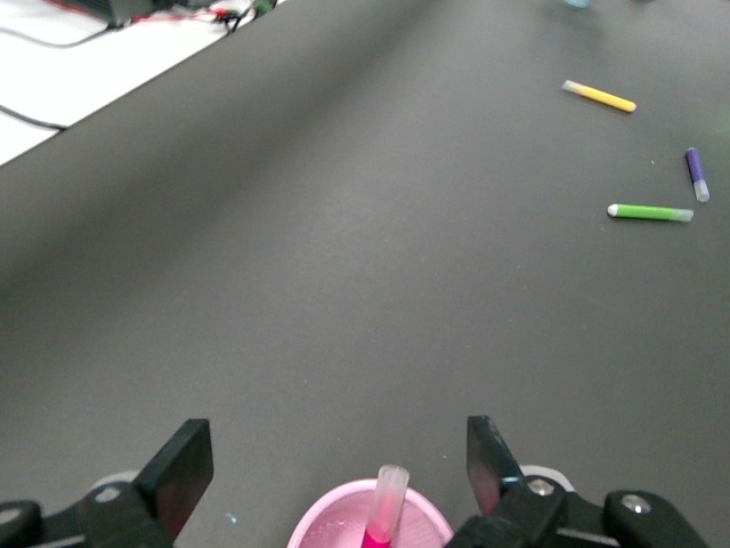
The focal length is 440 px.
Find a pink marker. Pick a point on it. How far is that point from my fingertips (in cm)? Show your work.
Where the fingertips would meet: pixel (340, 446), depth ≈ 16.4 cm
Pink marker: pixel (391, 485), depth ≈ 23.9 cm
Forward = object depth − fingertip depth = 23.9 − 16.4 = 7.5 cm
Right of the fingertips ≈ 2.3 cm
Down from the fingertips ≈ 5.0 cm
Total distance = √(forward² + right² + down²) = √(7.5² + 2.3² + 5.0²) = 9.3 cm
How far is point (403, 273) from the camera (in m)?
0.452
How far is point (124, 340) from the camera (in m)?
0.350
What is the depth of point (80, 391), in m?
0.320
